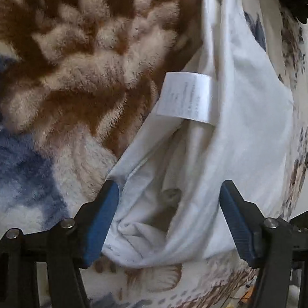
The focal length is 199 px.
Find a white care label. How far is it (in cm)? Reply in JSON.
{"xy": [185, 98], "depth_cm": 10.9}
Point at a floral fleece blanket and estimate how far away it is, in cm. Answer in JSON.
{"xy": [62, 47], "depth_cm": 7.9}
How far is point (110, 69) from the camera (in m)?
0.101
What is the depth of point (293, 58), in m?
0.334
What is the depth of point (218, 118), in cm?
11.2
